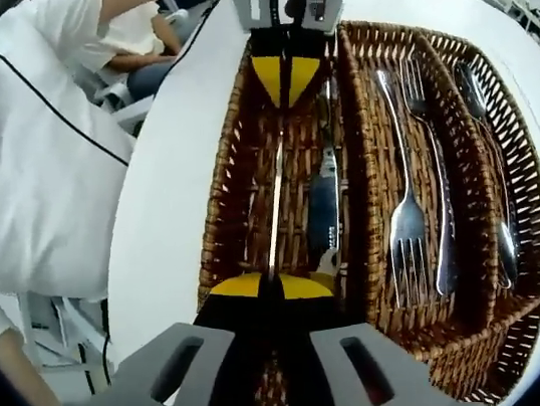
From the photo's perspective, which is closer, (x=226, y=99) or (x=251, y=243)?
(x=251, y=243)

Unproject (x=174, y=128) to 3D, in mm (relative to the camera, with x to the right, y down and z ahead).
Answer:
(-107, -82, 210)

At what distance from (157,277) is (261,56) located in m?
0.204

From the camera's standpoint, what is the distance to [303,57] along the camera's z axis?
128mm

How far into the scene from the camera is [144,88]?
0.585m

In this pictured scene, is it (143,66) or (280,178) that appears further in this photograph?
(143,66)

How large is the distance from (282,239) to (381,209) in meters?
0.072

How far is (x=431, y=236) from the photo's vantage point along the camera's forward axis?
0.116 metres

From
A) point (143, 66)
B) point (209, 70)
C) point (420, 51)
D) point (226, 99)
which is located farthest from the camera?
point (143, 66)

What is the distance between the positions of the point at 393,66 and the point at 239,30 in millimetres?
236

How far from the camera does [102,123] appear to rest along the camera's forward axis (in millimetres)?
254

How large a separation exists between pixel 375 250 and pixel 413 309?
71 mm

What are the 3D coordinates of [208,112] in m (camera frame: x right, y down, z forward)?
(-0.065, -0.095, 0.204)

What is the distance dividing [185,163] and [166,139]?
4.8 cm

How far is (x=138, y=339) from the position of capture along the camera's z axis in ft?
0.500

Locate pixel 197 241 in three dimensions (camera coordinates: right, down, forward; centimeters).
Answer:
(-6.0, 3.3, 16.7)

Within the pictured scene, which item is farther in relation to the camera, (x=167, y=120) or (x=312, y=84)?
(x=167, y=120)

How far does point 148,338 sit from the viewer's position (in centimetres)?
15.1

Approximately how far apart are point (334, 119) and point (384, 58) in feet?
0.338

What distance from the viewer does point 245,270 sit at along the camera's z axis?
145mm

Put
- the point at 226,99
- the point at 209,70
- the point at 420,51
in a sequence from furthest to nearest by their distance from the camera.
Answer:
1. the point at 209,70
2. the point at 226,99
3. the point at 420,51

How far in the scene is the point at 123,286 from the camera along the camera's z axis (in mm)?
171

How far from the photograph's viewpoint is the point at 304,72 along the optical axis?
137 mm
